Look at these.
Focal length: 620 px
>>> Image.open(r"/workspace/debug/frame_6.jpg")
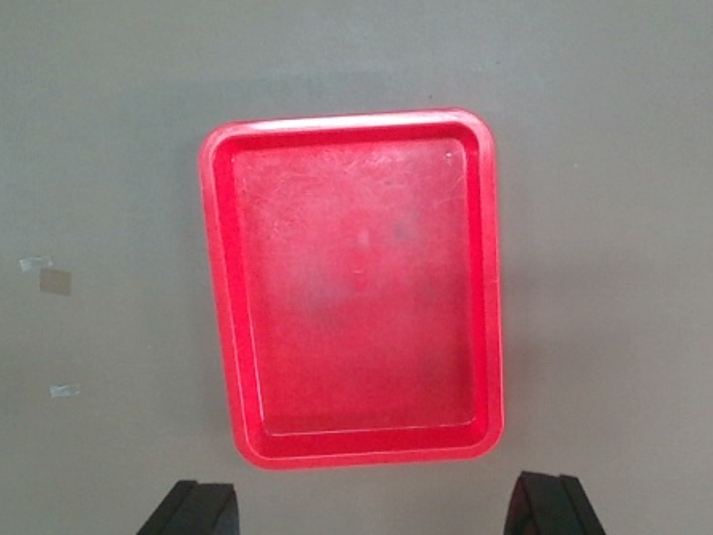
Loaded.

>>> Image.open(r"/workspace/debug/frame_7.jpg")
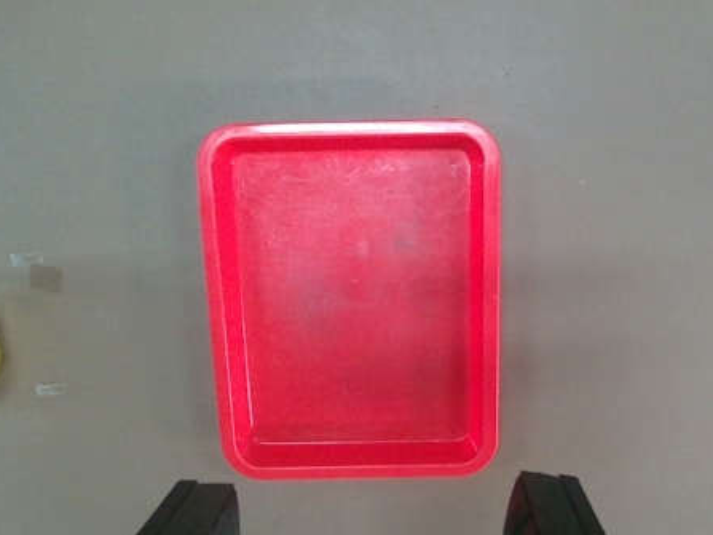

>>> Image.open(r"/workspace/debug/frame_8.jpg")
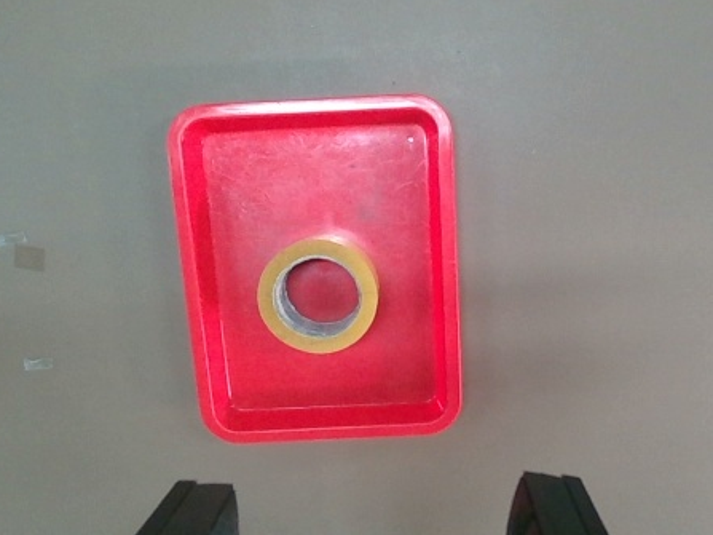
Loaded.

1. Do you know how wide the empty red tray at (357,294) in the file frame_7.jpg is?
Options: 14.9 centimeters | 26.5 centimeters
26.5 centimeters
